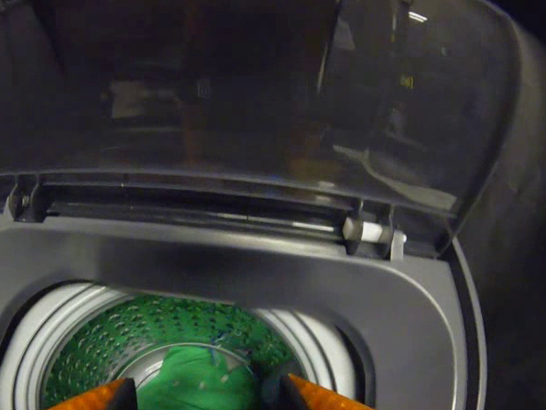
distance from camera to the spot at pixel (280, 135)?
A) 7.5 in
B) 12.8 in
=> A
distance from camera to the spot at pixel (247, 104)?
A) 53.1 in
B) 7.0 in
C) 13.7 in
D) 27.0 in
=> B
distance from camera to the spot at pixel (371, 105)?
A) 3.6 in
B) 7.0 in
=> B
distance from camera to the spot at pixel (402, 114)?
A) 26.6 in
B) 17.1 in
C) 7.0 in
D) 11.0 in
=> C
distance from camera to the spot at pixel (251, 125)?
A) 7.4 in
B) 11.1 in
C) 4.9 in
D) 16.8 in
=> A
